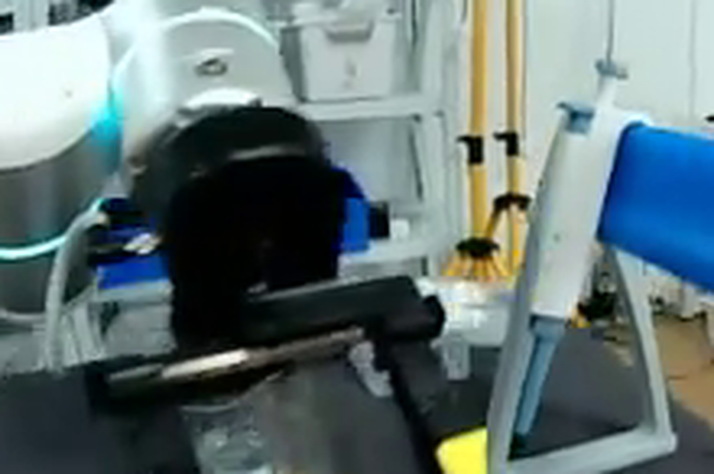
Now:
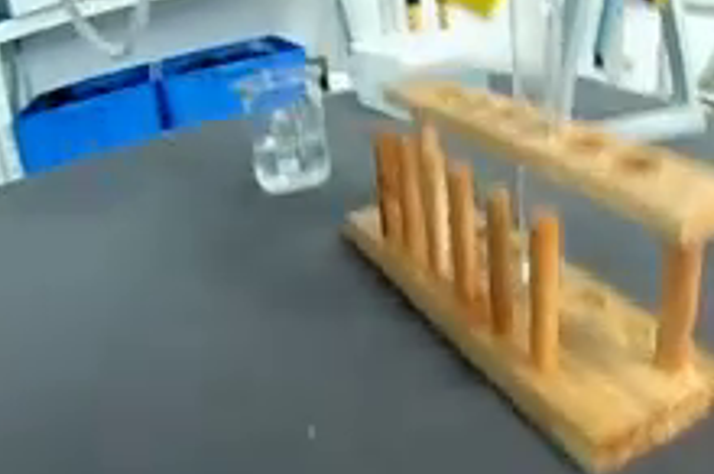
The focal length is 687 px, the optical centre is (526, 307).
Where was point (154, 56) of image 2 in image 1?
hidden
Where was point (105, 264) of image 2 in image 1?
out of view
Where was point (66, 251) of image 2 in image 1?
out of view
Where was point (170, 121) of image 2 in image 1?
hidden
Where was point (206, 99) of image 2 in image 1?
hidden
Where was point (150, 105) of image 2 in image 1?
hidden
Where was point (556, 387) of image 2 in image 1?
out of view
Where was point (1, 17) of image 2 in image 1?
hidden
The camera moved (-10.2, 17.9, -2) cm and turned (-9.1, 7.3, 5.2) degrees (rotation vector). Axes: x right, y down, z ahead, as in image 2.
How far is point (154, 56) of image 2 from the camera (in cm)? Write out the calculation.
Same point in image 1: hidden, so can't triangulate
Estimated depth ≈ 196.5 cm
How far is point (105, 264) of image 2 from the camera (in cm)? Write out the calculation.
Same point in image 1: out of view, so can't triangulate
Estimated depth ≈ 38.8 cm
